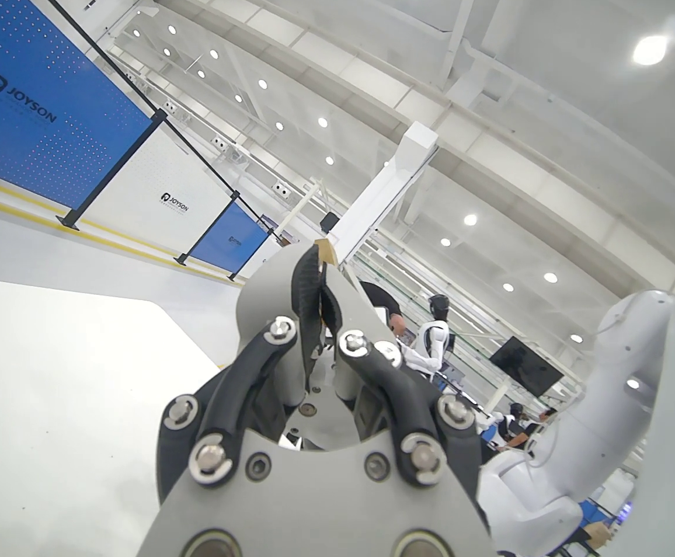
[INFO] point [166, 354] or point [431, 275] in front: point [166, 354]
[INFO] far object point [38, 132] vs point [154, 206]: point [154, 206]
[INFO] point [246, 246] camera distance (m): 4.53
